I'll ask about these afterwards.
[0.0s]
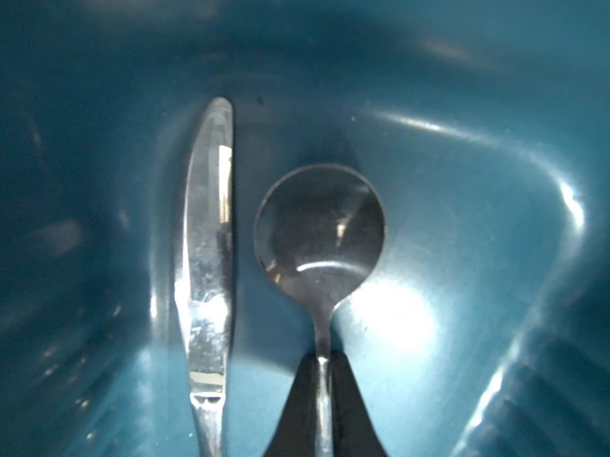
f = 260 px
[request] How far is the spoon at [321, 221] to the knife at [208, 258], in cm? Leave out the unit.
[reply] 3.4
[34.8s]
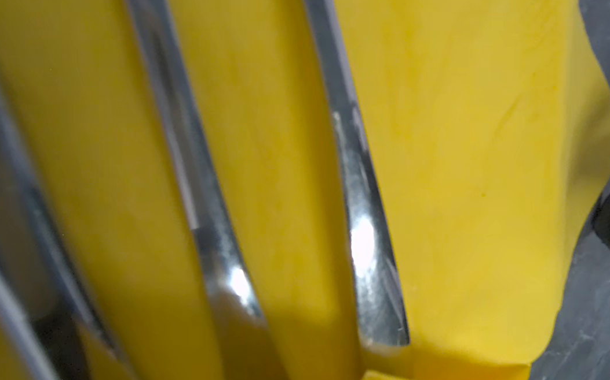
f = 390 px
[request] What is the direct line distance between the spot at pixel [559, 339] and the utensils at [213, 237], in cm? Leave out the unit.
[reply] 13.0
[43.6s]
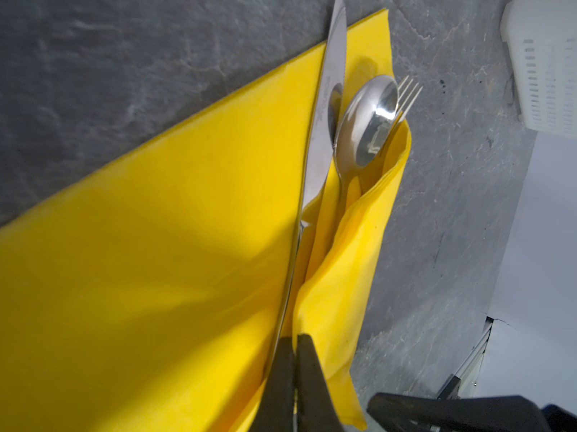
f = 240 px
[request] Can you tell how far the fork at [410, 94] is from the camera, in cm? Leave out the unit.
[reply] 15.1
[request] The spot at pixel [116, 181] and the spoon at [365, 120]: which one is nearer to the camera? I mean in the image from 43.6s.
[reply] spot at pixel [116, 181]
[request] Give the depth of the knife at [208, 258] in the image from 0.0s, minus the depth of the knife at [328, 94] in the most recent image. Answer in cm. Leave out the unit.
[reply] -3.0
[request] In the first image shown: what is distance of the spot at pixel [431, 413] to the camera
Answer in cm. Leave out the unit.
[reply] 10.6
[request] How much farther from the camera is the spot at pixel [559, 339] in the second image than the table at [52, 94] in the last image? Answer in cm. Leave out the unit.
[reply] 6.6
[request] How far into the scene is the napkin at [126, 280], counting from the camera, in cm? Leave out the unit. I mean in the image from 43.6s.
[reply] 7.6
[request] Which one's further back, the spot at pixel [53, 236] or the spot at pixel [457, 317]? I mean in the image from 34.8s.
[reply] spot at pixel [457, 317]
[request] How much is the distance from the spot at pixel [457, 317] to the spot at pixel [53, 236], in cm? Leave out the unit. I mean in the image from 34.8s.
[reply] 7.8
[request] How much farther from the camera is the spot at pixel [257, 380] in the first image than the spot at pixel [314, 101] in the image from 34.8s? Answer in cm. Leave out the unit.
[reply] 3.1
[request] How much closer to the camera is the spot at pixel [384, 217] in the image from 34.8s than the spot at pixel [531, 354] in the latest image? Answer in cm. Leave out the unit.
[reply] 45.3
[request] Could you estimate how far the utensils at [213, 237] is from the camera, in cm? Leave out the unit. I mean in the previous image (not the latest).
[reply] 6.6
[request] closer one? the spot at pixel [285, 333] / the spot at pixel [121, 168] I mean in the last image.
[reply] spot at pixel [121, 168]
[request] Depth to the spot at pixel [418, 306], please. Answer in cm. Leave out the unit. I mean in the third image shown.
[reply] 24.0
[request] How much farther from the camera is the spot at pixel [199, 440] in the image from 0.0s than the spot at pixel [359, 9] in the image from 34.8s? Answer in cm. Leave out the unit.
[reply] 4.1
